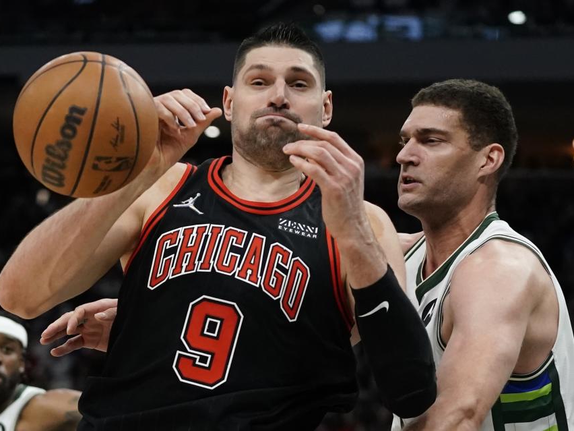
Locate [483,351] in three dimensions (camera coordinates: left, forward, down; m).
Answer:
(-0.60, 2.61, 0.41)

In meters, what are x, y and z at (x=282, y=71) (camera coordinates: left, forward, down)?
(0.01, 2.80, -0.47)

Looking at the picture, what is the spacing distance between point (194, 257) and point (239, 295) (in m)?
0.19

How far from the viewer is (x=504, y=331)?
2.67 m

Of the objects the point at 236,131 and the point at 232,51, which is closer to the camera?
the point at 236,131

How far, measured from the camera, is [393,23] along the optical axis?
39.0ft

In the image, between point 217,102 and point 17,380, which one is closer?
point 17,380

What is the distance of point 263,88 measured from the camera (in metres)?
2.80

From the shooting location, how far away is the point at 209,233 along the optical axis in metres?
2.72

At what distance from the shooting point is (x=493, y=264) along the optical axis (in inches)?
113

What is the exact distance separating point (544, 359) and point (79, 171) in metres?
1.70

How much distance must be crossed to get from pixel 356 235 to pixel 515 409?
102 centimetres

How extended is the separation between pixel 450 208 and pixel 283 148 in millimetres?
1076

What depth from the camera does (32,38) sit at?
12.1m

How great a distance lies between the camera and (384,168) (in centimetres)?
1337

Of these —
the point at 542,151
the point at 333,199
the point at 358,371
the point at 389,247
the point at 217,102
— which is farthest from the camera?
the point at 542,151

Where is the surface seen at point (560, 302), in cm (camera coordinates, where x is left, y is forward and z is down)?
(-97, 306, 31)

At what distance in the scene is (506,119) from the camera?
340 cm

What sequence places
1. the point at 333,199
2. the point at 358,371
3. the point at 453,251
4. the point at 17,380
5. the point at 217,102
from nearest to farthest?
1. the point at 333,199
2. the point at 453,251
3. the point at 17,380
4. the point at 358,371
5. the point at 217,102

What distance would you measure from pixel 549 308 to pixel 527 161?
40.9 ft

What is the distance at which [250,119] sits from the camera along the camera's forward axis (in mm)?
2776

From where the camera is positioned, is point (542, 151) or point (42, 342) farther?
point (542, 151)

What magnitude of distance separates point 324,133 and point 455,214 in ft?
3.94
